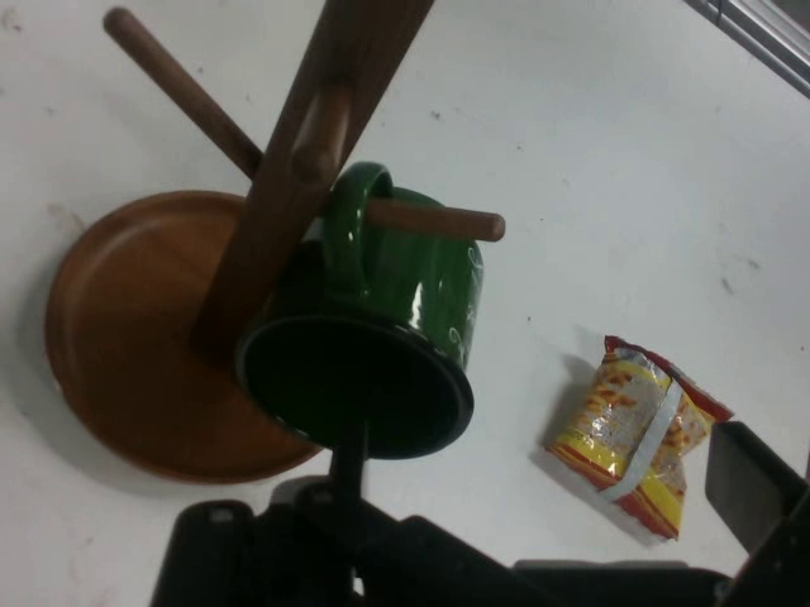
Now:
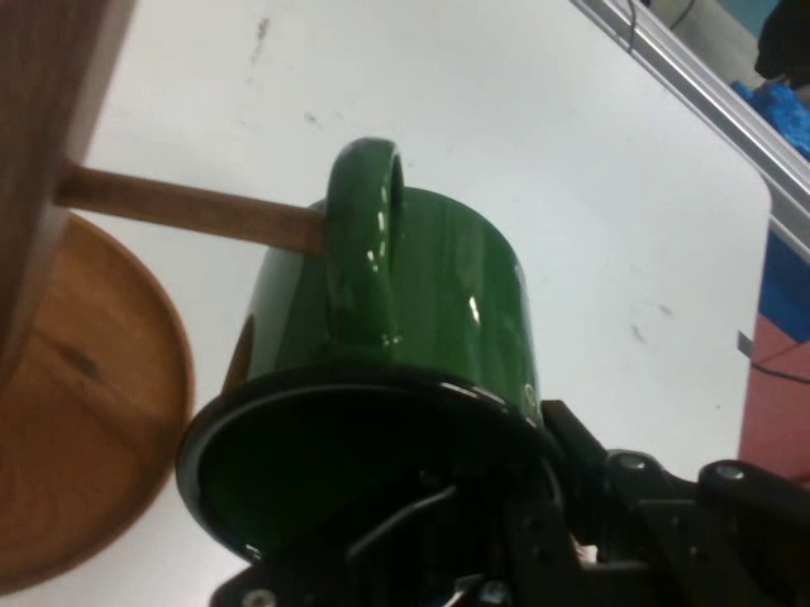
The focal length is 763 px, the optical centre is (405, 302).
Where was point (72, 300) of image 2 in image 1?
hidden
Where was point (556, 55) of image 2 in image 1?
[647, 34]
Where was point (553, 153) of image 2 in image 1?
[646, 127]
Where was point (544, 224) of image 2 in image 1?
[639, 192]
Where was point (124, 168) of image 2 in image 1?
hidden
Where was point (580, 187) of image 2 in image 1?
[671, 156]
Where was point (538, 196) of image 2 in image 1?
[633, 167]
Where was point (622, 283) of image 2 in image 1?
[711, 241]
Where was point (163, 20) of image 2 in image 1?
hidden
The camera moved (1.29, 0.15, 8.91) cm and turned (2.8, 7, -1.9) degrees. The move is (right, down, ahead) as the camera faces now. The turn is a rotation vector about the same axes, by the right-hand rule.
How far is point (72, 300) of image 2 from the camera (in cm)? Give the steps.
Same point in image 1: hidden, so can't triangulate
Depth ≈ 29.1 cm
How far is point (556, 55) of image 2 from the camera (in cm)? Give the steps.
Same point in image 1: (647, 34)
Lens distortion: small
With the camera's turn undone = (647, 34) rotated by (-2.8, -7, 1.9) degrees = (553, 89)
Parallax in y = 89 - 55 = 34 px
Pixels from centre = 89 - 302 = -213 px
Depth = (focal length × move down - pixels from centre × move ahead) / parallax = (763 × 0.15 - (-213) × 8.91) / 34 = (114.45 - (-1897.83)) / 34 = 2012.28 / 34 = 59.2 cm
